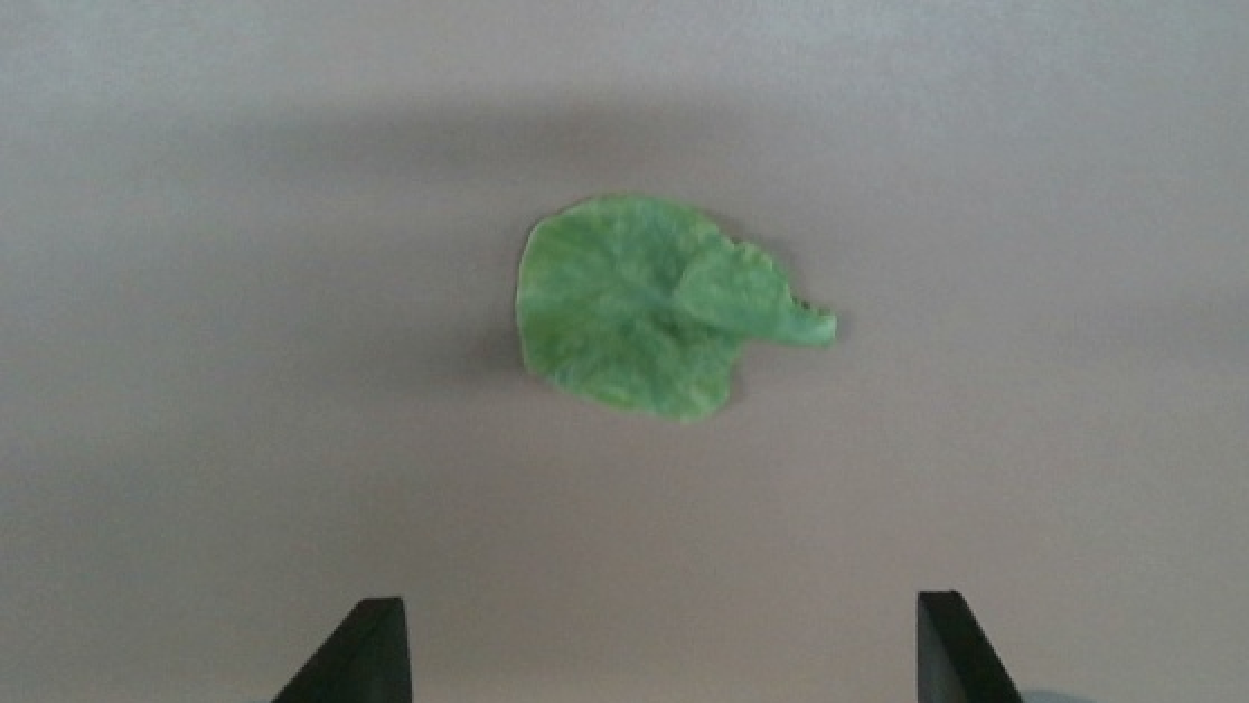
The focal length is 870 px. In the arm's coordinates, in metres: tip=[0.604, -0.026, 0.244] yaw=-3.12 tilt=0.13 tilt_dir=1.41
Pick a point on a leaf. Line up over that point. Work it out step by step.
Leaf: at (639, 298)
Going straight down, the gripper lands at: (704, 293)
Error right in the image: about -0.031 m
Error up in the image: about -0.004 m
Image right, in the arm's axes = (cos(yaw), sin(yaw)) = (cos(-3.12), sin(-3.12)) = (-1.000, -0.022)
Image up, in the arm's axes = (-sin(yaw), cos(yaw)) = (0.022, -1.000)
Move = error right * image right + error up * image up = -0.031 * (-1.000, -0.022) + (-0.004) * (0.022, -1.000) = (0.031, 0.005) m
Goal = tip + move = (0.604, -0.026) + (0.031, 0.005) = (0.635, -0.021) m
Distance to move = sqrt(0.031^2 + 0.005^2) = 0.031 m
Lined up already (within 0.02 m)? 0.031 >= 0.02, so no
